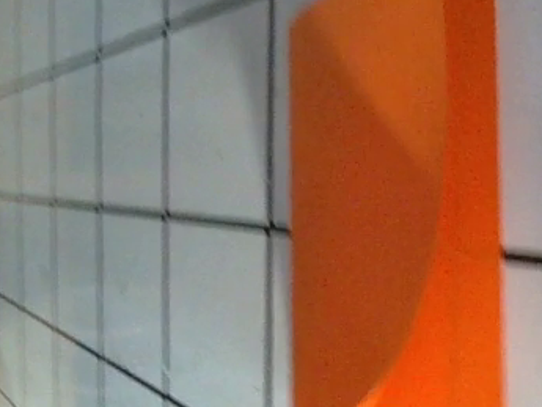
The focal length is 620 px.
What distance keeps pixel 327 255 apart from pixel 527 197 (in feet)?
0.291

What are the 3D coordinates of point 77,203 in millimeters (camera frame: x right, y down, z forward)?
(-136, 0, 466)

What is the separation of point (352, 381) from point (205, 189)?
0.129 m

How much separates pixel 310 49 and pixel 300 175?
0.048 metres

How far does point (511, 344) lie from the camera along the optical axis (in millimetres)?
165

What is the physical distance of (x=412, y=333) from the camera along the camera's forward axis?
195mm

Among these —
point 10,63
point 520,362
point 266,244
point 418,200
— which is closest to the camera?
point 520,362

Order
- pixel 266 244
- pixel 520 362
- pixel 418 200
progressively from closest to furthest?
1. pixel 520 362
2. pixel 418 200
3. pixel 266 244

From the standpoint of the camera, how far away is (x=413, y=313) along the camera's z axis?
7.68 inches

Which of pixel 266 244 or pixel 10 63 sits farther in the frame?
pixel 10 63

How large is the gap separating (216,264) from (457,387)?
0.149 m

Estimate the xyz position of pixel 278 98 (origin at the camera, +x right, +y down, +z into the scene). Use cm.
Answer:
(0.4, -4.3, 25.8)

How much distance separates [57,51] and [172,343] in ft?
0.880

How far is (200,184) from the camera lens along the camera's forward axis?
314 millimetres

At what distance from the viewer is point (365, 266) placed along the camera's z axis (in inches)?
8.46

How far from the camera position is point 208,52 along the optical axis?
0.306m

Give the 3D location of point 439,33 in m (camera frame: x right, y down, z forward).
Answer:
(0.051, -0.052, 0.186)

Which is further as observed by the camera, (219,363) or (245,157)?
(219,363)

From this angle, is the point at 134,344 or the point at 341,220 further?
the point at 134,344

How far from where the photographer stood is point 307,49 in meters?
0.241

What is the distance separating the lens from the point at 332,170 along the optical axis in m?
0.229

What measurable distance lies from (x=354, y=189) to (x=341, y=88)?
0.037 meters

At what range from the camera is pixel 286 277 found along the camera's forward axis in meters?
0.255
